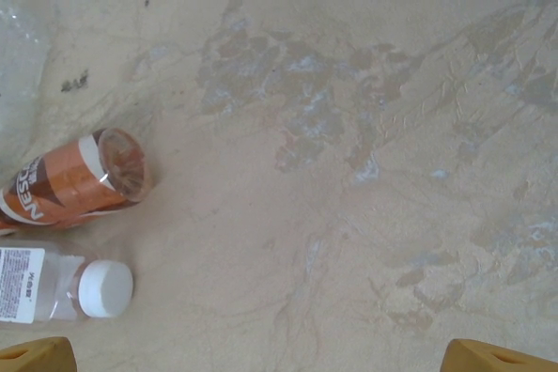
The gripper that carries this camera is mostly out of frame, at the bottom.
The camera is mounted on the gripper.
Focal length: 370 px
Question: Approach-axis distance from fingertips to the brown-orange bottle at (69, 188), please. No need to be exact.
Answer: Approx. 0.16 meters

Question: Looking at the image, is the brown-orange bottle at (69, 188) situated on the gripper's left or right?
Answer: Left

